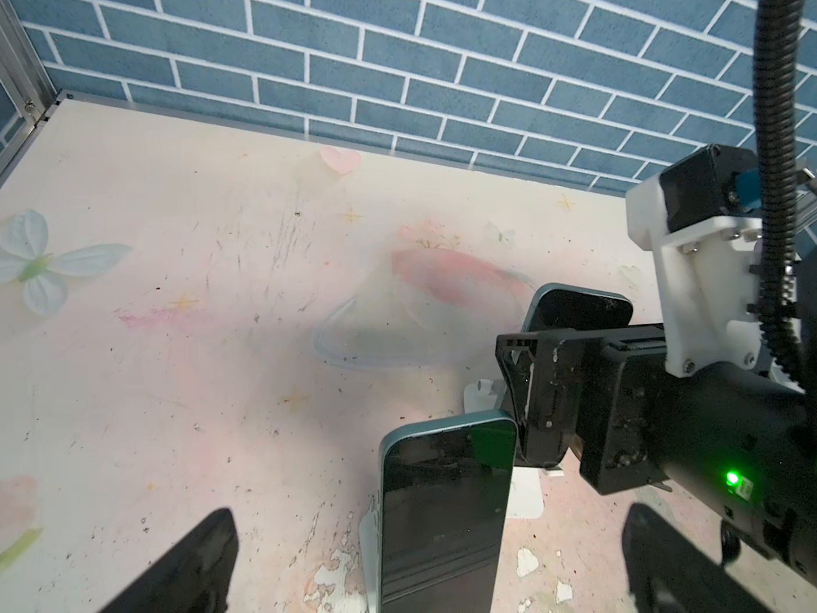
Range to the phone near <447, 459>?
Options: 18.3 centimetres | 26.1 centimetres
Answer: 18.3 centimetres
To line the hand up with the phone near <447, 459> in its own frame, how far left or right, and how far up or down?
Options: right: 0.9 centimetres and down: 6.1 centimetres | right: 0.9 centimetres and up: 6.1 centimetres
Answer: right: 0.9 centimetres and down: 6.1 centimetres
